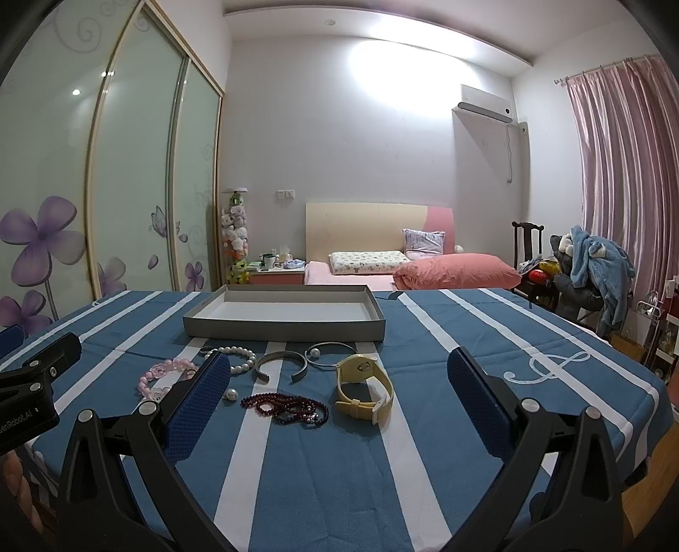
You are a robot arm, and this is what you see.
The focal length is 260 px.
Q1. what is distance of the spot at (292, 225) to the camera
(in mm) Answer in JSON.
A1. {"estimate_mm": 2397}

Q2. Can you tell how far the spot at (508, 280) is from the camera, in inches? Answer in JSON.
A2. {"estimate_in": 50.5}

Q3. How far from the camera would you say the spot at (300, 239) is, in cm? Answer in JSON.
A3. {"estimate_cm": 242.6}

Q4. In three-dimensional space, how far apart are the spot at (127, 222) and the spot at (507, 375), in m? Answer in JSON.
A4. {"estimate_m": 1.579}

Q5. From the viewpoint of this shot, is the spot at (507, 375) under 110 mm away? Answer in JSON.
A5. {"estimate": false}

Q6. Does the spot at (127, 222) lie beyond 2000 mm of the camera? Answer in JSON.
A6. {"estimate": false}

